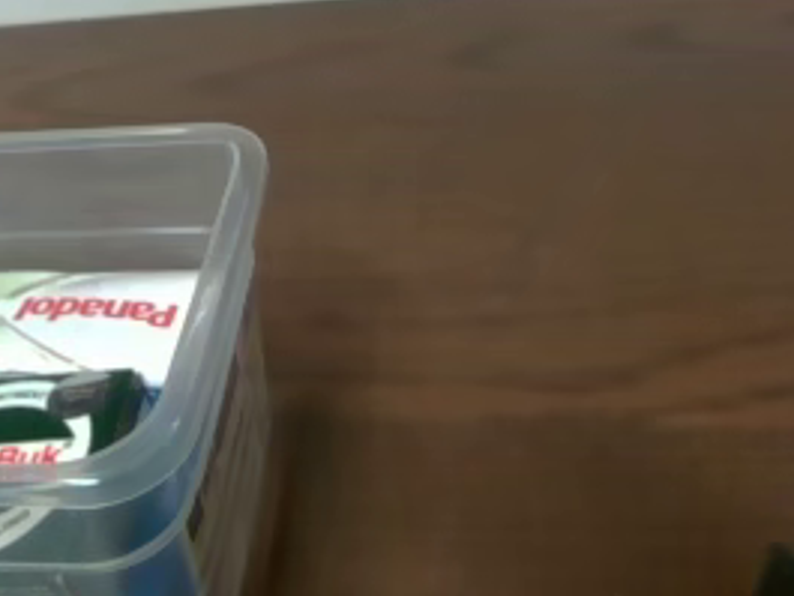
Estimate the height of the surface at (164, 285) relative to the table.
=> Its height is 0.055 metres.
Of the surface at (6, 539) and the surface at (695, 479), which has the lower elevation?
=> The surface at (695, 479) is lower.
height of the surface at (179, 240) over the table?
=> Its height is 0.062 metres.
